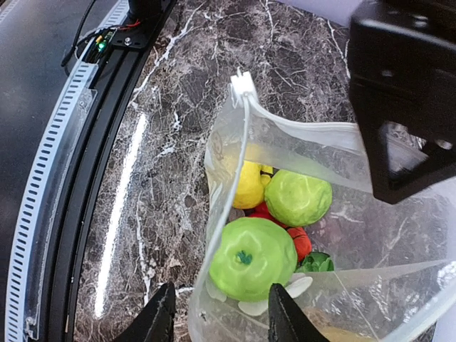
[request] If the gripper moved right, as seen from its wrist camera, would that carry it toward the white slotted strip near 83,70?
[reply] no
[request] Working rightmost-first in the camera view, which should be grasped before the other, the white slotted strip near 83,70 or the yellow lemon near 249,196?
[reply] the yellow lemon
